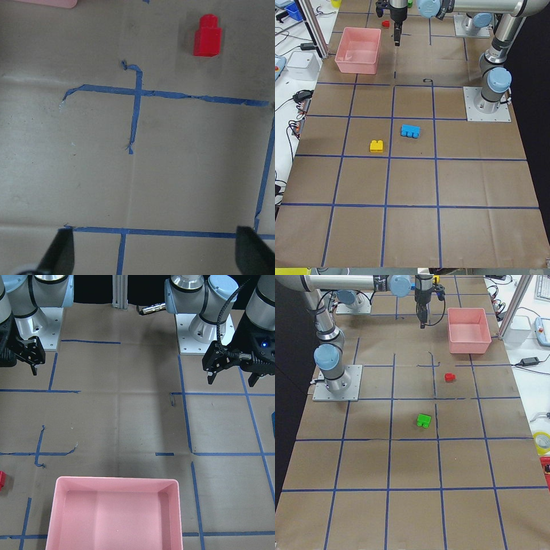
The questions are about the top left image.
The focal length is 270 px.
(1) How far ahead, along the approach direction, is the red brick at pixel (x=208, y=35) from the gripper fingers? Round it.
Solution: 25 cm in the pointing direction.
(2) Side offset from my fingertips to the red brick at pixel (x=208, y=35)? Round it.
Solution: 10 cm to the right, more or less.
